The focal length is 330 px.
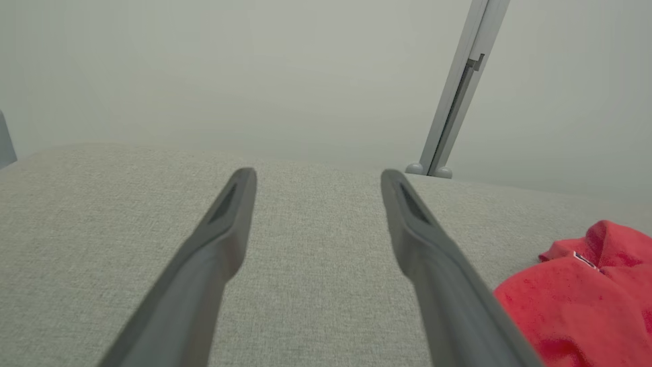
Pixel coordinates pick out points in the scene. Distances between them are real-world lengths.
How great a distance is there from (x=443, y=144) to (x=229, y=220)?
72.6 centimetres

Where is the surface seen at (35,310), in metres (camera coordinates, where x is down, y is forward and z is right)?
(0.084, 0.216, -0.191)

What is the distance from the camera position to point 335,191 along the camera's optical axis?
1.273 ft

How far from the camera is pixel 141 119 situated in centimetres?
70.4

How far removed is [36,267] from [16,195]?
123 mm

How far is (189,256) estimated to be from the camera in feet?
0.242

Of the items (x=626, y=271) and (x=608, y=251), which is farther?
(x=608, y=251)

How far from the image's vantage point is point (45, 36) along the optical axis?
61.2 centimetres

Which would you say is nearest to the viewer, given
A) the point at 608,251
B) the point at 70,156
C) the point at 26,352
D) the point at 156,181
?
the point at 26,352

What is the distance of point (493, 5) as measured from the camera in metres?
0.577

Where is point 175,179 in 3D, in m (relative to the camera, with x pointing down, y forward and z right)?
(-0.005, 0.367, -0.167)

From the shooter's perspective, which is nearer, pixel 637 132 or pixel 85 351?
pixel 85 351

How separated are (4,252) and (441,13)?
0.686 meters

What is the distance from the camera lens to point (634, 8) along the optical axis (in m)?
0.570

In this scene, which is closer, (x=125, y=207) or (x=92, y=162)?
(x=125, y=207)

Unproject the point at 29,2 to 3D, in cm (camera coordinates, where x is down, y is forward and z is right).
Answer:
(-34.4, 57.7, -56.6)

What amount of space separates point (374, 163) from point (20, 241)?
0.617m

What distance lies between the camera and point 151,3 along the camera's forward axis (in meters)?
0.582

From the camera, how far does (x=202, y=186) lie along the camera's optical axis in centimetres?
35.7

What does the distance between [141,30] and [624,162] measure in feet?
3.624

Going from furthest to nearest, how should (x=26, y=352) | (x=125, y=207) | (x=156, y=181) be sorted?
1. (x=156, y=181)
2. (x=125, y=207)
3. (x=26, y=352)

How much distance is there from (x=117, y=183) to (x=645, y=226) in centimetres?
65.1

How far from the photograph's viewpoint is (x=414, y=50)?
2.047 feet
